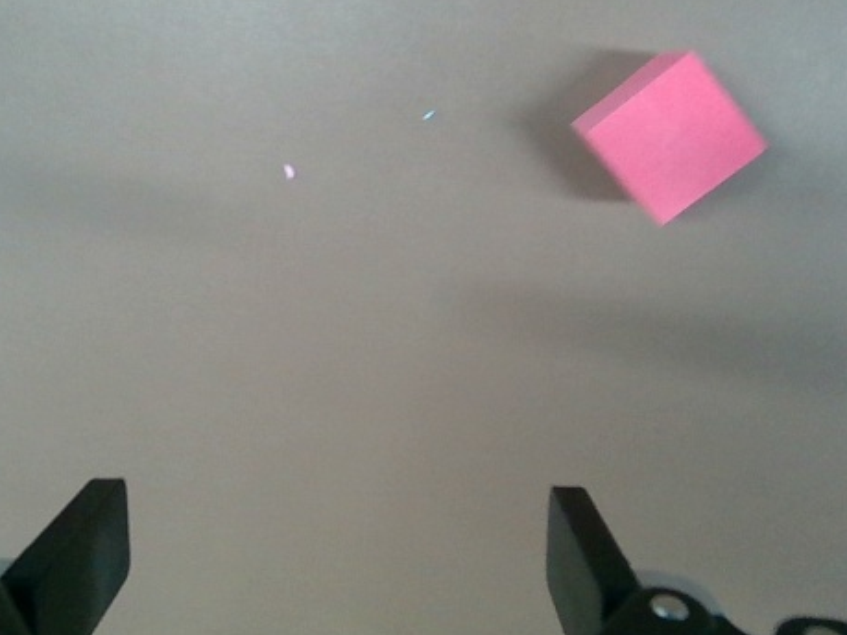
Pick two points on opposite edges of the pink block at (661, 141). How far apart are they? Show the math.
Physical size ~ 6.3 cm
Opposite edges: (617, 177), (725, 91)
Apparent size = sqrt((725 - 617)**2 + (177 - 91)**2) = 138 px
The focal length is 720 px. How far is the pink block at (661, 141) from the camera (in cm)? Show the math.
Depth = focal length * physical size / apparent size = 720 * 6.3 / 138 = 32.9 cm
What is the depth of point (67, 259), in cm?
46.6
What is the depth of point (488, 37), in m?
0.397
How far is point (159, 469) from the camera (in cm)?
50.0
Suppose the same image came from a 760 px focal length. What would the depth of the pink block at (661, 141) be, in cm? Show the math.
Depth = focal length * physical size / apparent size = 760 * 6.3 / 138 = 34.7 cm
